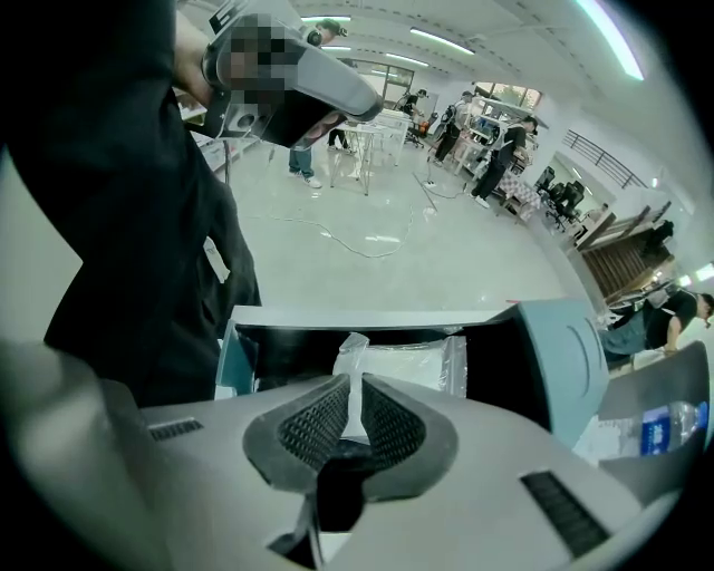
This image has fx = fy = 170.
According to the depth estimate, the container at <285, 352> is 117 millimeters from the camera.
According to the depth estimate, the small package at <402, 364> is 126 millimeters from the camera.
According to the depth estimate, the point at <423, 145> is 3046 millimeters from the camera.
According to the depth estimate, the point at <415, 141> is 3008 millimeters from the camera.
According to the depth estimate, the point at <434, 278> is 1260 millimeters from the camera.
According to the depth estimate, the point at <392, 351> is 128 millimeters from the camera.
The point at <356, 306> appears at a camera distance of 1079 millimeters.
